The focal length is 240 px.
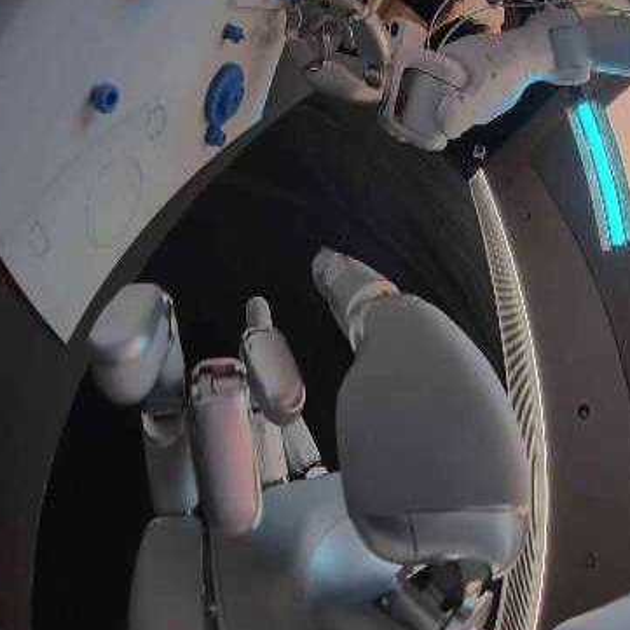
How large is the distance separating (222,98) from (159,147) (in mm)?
84

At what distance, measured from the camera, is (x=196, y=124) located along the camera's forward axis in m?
0.207

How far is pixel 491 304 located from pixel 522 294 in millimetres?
320

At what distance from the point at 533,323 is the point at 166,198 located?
2.337 metres

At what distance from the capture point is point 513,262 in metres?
1.803

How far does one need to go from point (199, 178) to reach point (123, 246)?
15.7 centimetres

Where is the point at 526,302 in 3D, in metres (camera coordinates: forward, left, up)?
(1.562, -1.865, 0.130)

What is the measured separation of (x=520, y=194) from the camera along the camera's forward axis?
190.6 cm

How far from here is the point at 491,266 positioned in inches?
82.00

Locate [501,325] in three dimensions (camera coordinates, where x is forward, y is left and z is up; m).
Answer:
(1.749, -1.726, -0.044)

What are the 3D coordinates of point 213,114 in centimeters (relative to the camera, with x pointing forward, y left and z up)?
(21.0, 11.1, 17.5)

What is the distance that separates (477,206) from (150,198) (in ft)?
11.360

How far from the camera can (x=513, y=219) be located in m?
1.932

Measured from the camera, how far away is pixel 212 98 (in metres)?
0.195

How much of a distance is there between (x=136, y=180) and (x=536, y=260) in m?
2.619

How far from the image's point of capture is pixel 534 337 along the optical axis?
1392mm

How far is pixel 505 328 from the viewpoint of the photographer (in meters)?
1.701

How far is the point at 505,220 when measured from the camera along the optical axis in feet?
6.710
